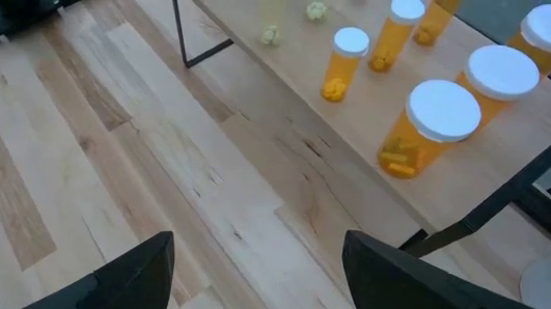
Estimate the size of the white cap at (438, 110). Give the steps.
Actual size ~ 4.6 cm
Opposite edges: (406, 110), (479, 110)
Size in pixels = 479 - 406 = 73 px
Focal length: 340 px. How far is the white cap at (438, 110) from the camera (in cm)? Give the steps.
Distance = focal length * actual size / size in pixels = 340 * 4.6 / 73 = 21.4 cm
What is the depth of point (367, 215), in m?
0.414
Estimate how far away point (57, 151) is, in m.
0.469
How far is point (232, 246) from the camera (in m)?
0.404
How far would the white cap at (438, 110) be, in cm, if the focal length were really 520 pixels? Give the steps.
Distance = focal length * actual size / size in pixels = 520 * 4.6 / 73 = 32.8 cm
